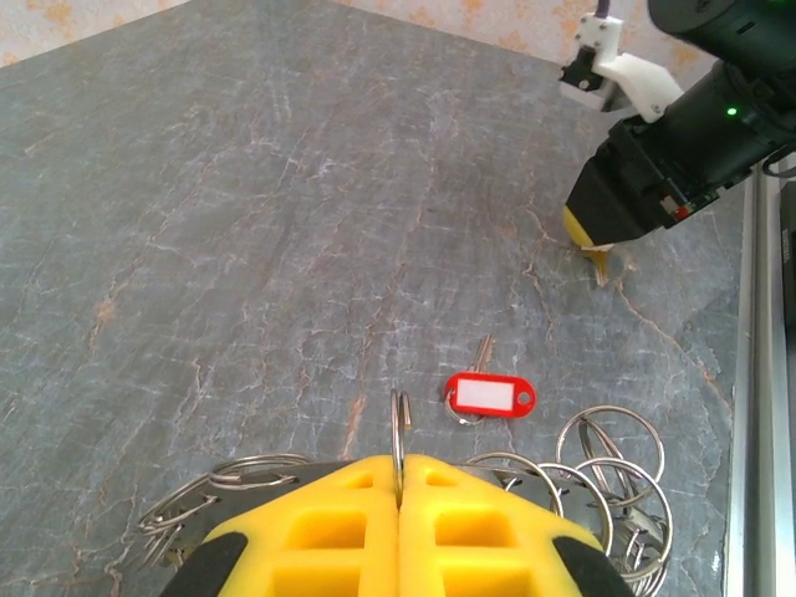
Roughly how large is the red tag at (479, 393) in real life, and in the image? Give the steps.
True span ≈ 5.0 cm
Edges: (443, 391), (536, 397)
Span in pixels = √((536 - 443)² + (397 - 391)²) = 93 px
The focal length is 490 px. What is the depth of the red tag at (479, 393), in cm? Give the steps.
Depth = focal length × true span / span in pixels = 490 × 5.0 / 93 = 26.3 cm
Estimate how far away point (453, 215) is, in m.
0.386
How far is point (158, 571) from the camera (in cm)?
20.8
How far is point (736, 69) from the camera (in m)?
0.239
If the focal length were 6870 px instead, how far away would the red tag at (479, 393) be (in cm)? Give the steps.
Depth = focal length × true span / span in pixels = 6870 × 5.0 / 93 = 369.4 cm
